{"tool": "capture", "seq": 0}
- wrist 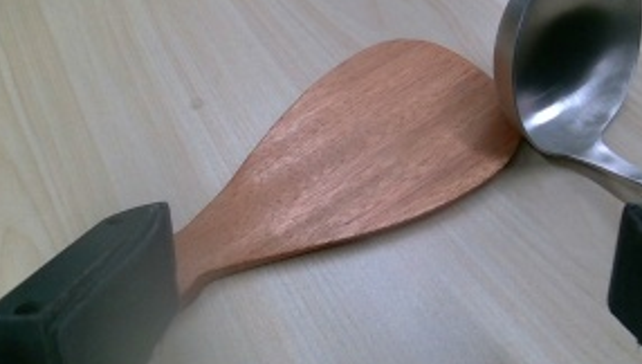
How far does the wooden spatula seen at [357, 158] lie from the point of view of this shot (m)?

About 0.173 m.

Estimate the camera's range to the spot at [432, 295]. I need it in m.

About 0.150 m.

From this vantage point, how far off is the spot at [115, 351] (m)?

About 0.074 m.

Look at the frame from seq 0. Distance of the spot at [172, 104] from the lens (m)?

About 0.207 m.

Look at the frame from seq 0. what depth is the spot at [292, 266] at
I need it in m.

About 0.160 m.

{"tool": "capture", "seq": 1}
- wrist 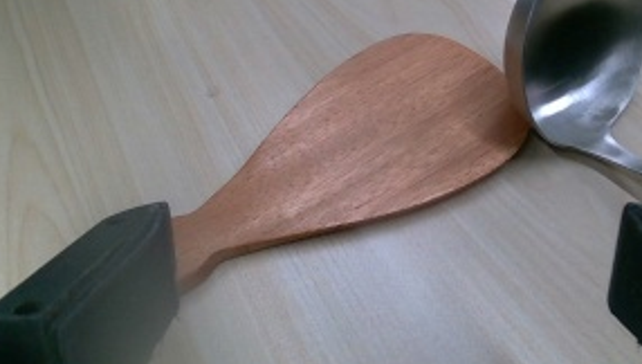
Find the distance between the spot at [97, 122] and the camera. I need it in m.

About 0.208 m.

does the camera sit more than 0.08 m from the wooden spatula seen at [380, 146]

Yes.

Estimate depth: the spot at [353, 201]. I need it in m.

About 0.165 m.

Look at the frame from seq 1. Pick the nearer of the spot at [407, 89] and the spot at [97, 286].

The spot at [97, 286].

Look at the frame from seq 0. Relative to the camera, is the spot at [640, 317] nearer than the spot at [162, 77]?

Yes.

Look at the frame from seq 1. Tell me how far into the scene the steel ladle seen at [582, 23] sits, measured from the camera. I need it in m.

About 0.166 m.

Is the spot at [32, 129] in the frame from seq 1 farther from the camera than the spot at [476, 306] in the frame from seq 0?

Yes.

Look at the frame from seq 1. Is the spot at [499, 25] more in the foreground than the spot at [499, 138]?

No.

